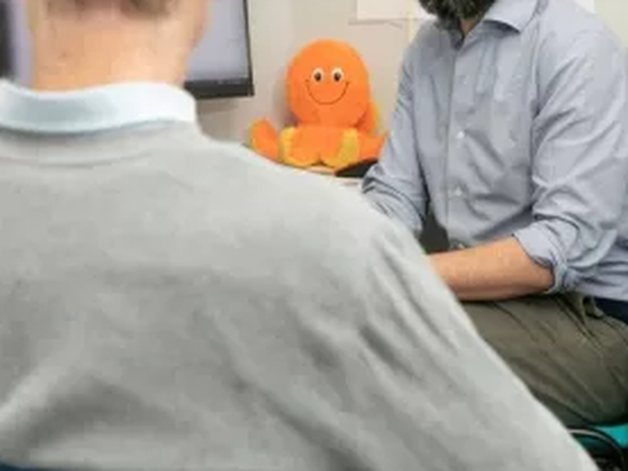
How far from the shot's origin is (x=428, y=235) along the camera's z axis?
8.80 feet

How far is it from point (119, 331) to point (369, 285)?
0.16m

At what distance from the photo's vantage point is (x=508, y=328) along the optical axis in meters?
2.21

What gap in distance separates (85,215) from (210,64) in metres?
2.05

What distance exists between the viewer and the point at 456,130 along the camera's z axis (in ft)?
8.01

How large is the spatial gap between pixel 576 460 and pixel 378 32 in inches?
85.0

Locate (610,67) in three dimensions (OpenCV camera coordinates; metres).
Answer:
(0.46, -0.26, 2.30)

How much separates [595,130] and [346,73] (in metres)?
0.82

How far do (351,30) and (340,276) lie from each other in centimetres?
224

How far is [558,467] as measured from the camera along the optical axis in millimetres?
1013

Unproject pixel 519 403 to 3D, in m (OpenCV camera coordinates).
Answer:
(0.14, 0.11, 1.00)

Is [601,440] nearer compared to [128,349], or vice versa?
[128,349]

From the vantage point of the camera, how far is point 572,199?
221 centimetres

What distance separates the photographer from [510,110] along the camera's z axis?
235cm

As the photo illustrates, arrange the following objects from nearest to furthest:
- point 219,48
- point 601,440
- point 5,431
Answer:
point 5,431 → point 601,440 → point 219,48

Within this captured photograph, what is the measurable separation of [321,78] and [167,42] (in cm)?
195

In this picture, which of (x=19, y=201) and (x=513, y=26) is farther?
(x=513, y=26)

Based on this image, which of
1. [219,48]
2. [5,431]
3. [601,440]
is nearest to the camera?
[5,431]

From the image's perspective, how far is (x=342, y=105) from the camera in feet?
9.70

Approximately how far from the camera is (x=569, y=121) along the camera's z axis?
2256 mm

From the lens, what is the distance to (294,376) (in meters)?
0.93

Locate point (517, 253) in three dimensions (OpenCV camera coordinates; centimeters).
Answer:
(30, 3, 221)
